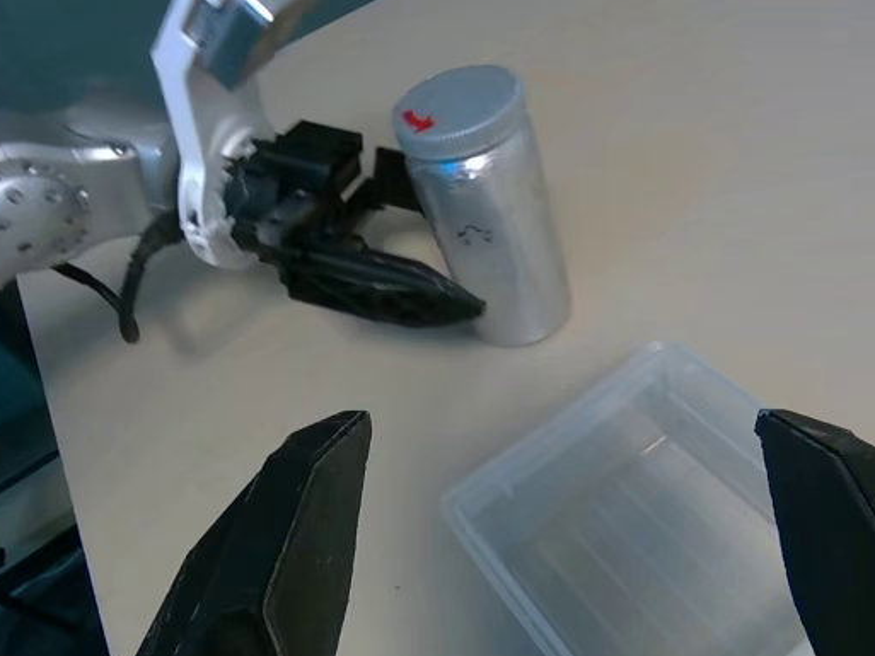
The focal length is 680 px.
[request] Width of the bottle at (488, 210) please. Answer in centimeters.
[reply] Close to 4.7cm.
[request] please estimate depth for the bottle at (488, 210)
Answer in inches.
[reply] Estimated at 10.1in.
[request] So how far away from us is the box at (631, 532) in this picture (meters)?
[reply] Around 0.241m.
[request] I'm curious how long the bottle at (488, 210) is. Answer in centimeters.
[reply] It's 11.8cm long.
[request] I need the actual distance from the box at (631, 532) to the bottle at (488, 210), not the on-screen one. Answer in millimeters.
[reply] Around 131mm.
